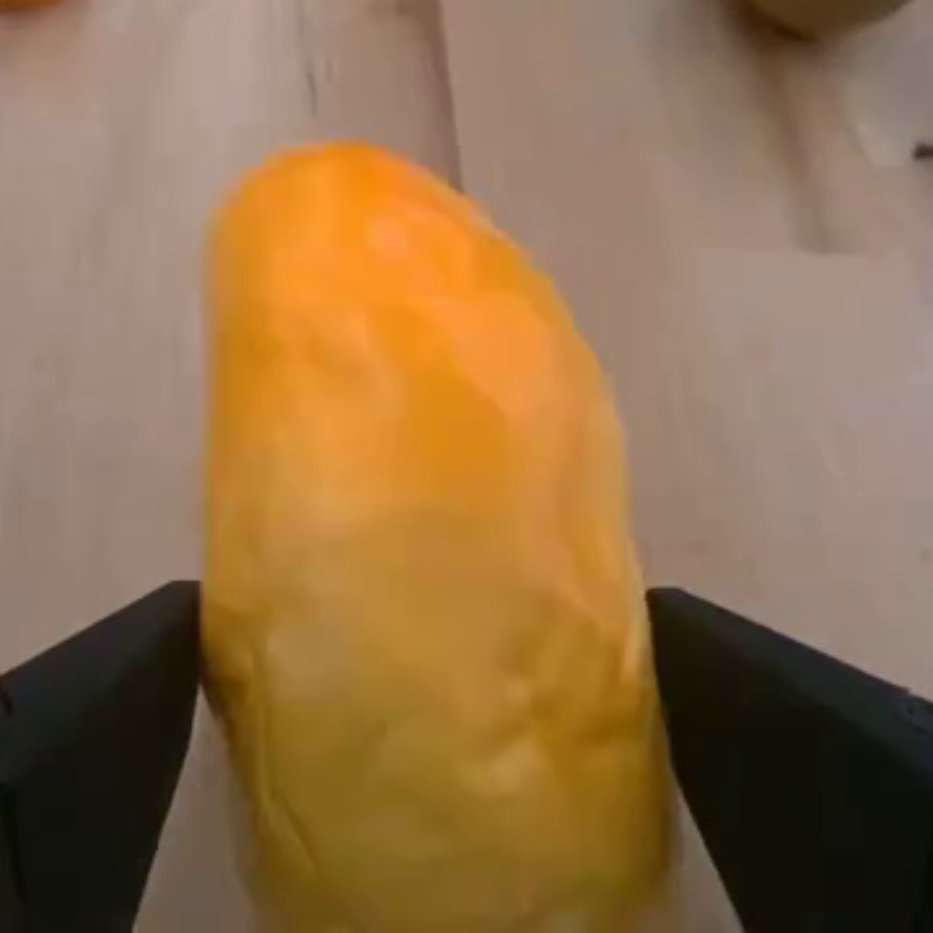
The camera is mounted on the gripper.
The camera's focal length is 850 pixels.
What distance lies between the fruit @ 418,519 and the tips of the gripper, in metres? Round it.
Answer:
Distance is 0.02 metres.
